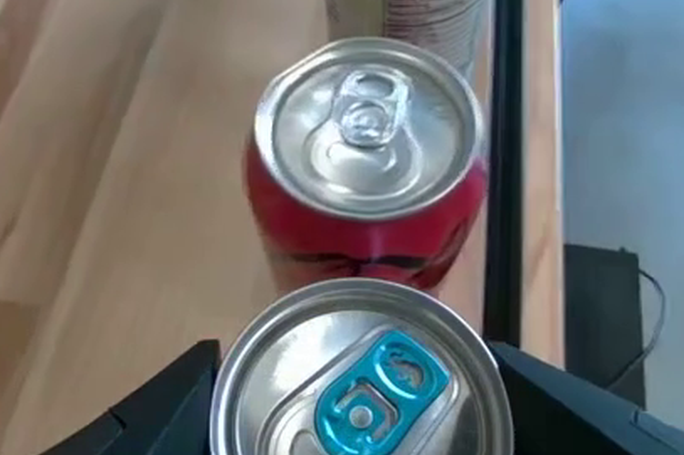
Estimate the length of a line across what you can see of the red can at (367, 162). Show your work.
Real size ≈ 6.0 cm
Edges: (244, 161), (483, 164)
Size in the image = √((483 − 244)² + (164 − 161)²) = 239 px
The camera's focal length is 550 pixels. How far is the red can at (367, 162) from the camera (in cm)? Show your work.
Distance = focal length × real size / size in the image = 550 × 6.0 / 239 = 13.8 cm
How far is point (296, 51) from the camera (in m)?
0.316
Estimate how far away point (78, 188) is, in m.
0.343
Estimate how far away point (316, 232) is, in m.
0.131
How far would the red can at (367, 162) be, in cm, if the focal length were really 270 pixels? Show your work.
Distance = focal length × real size / size in the image = 270 × 6.0 / 239 = 6.8 cm
